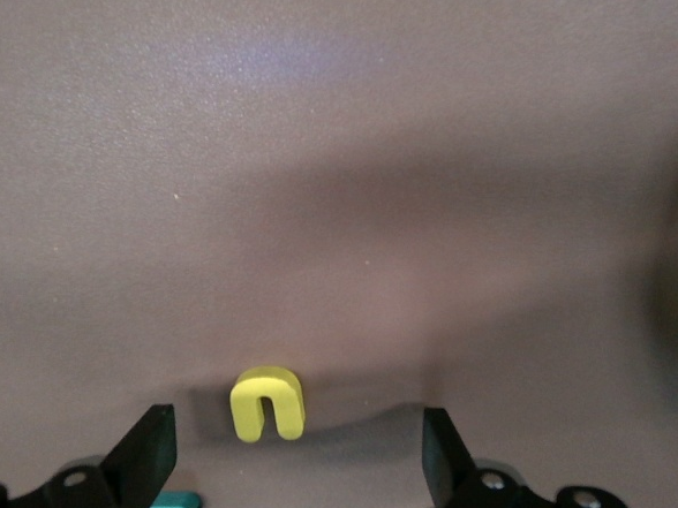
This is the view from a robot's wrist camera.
In the eye-in-hand camera, the up/down gap between the gripper's aim and the yellow letter is 21 millimetres up.
The lateral move that lines the hand up with the yellow letter is 8 millimetres to the left.
